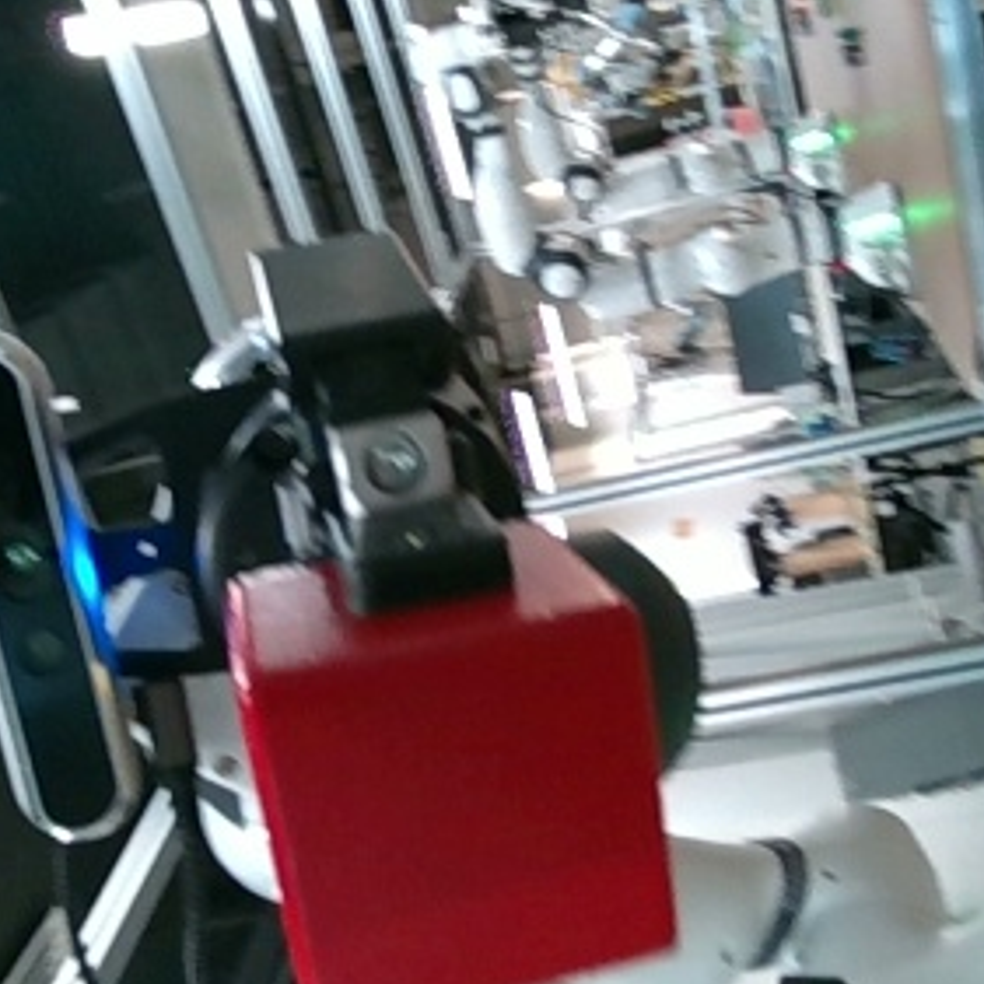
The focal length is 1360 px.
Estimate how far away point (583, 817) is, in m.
0.18
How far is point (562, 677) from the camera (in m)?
0.17
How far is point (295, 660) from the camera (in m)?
0.17
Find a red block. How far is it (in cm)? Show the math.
Position in the image: (453, 761)
Edge pixels: (268, 813), (652, 733)
Span in pixels = sqrt((652 - 268)^2 + (813 - 733)^2) = 392 px
Physical span ≈ 5.0 cm
Distance from the camera = focal length * physical span / span in pixels = 1360 * 5.0 / 392 = 17.3 cm
